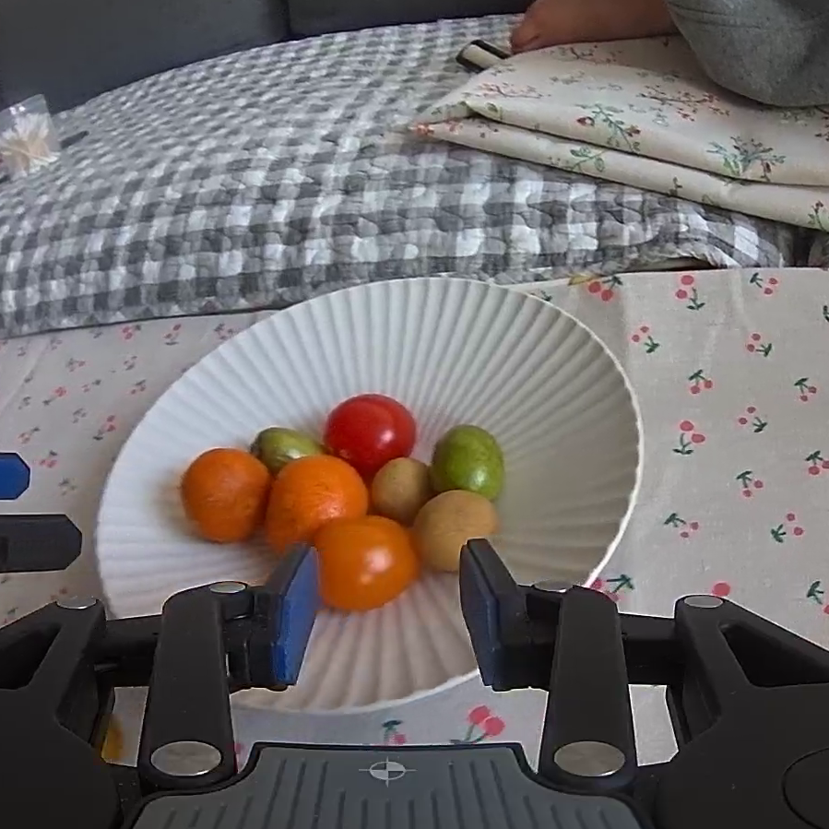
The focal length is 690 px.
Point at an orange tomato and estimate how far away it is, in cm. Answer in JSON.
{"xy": [365, 560], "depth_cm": 22.4}
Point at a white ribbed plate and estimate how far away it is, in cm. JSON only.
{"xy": [467, 351], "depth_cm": 30.7}
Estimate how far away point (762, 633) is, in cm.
7.6
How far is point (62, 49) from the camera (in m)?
0.93
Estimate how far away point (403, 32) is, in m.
0.72
